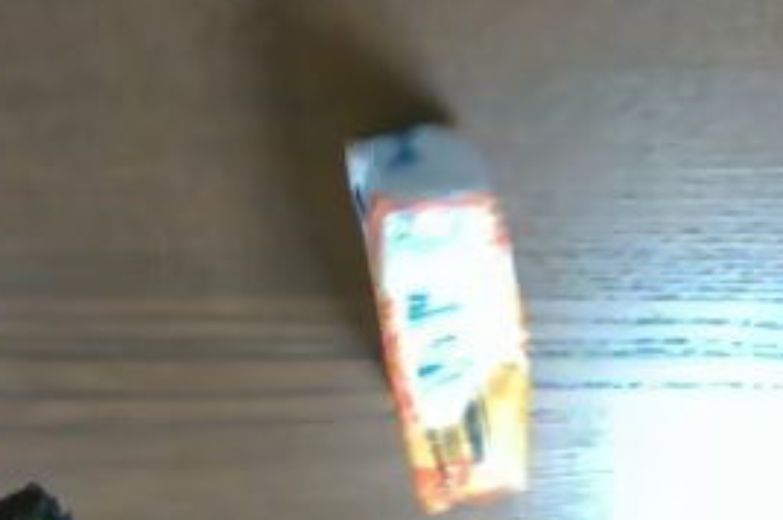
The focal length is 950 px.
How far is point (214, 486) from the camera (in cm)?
25.6
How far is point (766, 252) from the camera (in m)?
0.267
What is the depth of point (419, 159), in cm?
21.2
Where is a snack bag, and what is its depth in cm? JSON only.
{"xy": [439, 246], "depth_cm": 19.1}
